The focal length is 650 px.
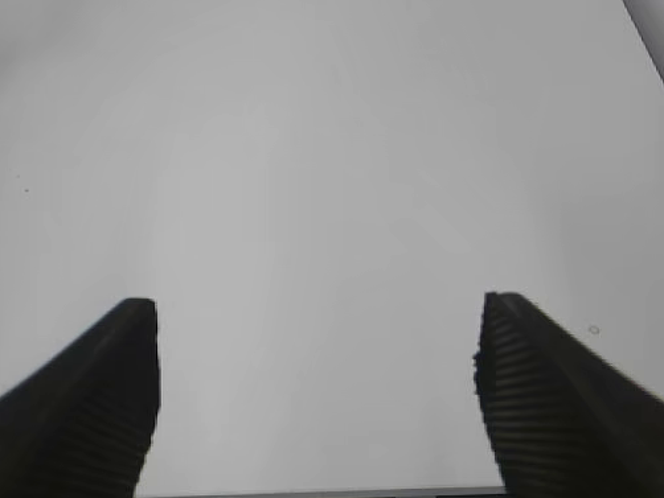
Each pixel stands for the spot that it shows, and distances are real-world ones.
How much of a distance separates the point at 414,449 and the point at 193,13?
0.387 m

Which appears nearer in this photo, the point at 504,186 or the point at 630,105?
the point at 504,186

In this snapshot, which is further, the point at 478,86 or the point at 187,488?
the point at 478,86

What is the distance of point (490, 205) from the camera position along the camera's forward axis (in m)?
0.446

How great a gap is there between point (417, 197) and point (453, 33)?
0.591ft

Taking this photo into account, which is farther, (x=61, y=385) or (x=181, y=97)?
(x=181, y=97)

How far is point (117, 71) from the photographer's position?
19.41 inches

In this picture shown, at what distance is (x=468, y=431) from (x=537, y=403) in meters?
0.282

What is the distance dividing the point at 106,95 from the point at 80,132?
0.130 ft

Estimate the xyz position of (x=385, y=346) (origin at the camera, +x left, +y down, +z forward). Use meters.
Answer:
(-0.032, 0.057, 0.386)

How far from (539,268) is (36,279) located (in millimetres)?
313

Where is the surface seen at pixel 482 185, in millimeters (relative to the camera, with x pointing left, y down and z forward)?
(-105, -45, 455)

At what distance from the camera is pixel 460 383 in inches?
14.87

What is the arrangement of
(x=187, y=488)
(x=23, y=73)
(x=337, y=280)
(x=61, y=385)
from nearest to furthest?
(x=61, y=385), (x=187, y=488), (x=337, y=280), (x=23, y=73)

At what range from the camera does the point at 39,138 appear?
1.489ft

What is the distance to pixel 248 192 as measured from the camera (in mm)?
440

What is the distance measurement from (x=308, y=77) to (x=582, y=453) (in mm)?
453

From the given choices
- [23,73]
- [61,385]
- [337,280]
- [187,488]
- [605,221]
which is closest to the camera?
[61,385]

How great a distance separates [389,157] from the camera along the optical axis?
464mm

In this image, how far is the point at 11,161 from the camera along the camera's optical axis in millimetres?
441

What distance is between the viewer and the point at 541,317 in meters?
0.107

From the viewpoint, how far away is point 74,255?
406mm

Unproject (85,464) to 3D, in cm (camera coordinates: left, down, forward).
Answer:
(3.3, 2.8, 8.9)
